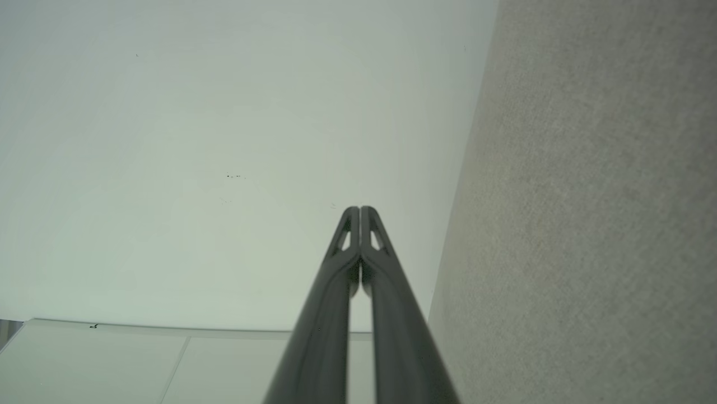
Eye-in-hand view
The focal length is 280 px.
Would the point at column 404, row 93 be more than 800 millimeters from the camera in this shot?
No.
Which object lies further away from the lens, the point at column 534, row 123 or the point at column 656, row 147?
The point at column 534, row 123.
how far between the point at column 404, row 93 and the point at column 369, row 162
Approx. 175 millimeters.
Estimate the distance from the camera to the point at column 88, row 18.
Approx. 506 millimeters.
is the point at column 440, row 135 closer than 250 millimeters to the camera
No.
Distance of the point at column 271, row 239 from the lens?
Approx. 817 millimeters.
